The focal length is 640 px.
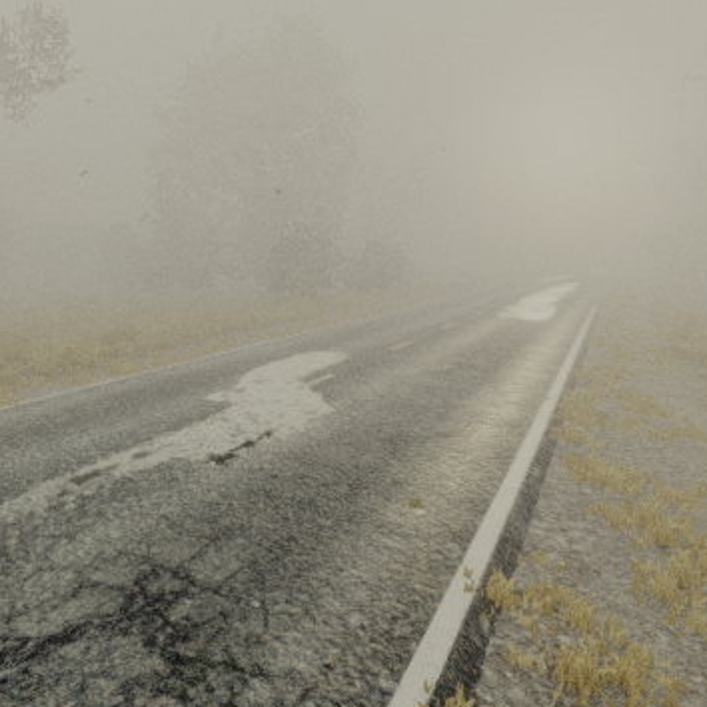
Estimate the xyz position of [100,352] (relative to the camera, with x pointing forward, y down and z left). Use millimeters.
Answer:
(14672, -38, 6056)

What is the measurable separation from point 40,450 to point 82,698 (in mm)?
4301

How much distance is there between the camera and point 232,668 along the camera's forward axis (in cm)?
381

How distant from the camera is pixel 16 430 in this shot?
26.0 feet

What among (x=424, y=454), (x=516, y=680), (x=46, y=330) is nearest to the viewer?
(x=516, y=680)

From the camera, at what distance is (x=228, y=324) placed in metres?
20.2

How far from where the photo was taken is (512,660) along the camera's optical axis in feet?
14.3

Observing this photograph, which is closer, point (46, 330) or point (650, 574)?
point (650, 574)

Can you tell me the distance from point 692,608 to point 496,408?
5.06 metres

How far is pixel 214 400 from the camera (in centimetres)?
977

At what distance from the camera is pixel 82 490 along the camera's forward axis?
5972mm

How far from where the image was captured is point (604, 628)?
4974mm

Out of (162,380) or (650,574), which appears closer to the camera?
(650,574)

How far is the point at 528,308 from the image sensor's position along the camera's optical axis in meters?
27.6

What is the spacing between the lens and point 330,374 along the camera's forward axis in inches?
475

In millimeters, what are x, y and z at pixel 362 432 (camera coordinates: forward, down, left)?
(8473, 938, -48)

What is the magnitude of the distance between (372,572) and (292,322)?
17.6 meters

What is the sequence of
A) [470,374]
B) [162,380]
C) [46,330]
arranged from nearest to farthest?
[162,380], [470,374], [46,330]

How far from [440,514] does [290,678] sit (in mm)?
2671

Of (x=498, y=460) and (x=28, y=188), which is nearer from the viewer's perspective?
(x=498, y=460)

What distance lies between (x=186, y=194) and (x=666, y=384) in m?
32.5
